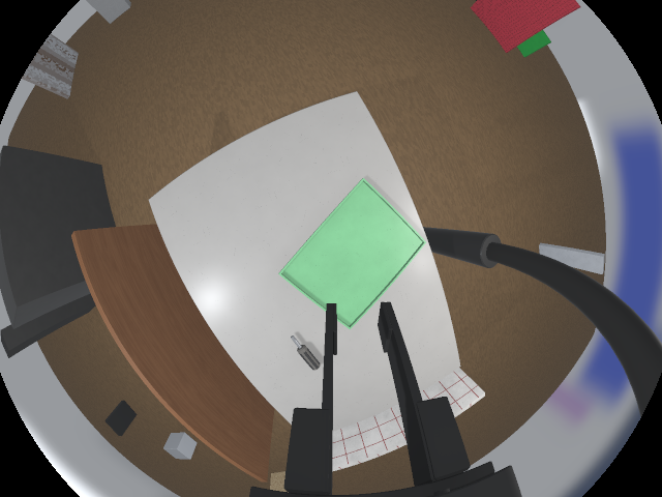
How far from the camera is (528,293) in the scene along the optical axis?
133.5cm

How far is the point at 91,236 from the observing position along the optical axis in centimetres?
27.8

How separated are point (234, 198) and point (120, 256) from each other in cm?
34.7

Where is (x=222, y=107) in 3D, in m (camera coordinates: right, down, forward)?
(-0.586, -0.766, 0.921)

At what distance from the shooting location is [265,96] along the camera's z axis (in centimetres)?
94.2

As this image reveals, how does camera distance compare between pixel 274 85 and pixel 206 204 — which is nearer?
pixel 206 204

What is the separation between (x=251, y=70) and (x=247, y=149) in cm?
100.4

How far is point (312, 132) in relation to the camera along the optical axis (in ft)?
1.29

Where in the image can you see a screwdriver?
(306,354)

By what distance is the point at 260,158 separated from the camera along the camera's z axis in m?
0.39

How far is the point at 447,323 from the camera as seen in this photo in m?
0.49

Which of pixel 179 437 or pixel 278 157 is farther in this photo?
pixel 179 437

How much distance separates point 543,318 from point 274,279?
103.11 inches

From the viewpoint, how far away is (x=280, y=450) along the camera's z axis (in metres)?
1.26

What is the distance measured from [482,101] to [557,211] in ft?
4.29

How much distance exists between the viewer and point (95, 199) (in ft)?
2.48

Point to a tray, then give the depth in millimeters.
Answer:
(354, 255), 433 millimeters

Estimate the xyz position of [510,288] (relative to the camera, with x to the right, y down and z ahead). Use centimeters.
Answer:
(139.2, 30.9, 128.8)

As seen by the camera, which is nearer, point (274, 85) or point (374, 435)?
point (374, 435)
